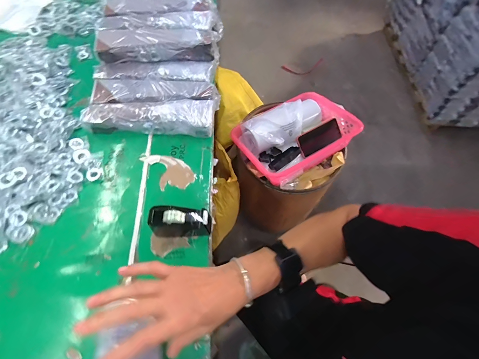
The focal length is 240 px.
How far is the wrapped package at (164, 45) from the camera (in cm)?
66.1
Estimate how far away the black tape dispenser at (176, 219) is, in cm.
48.7
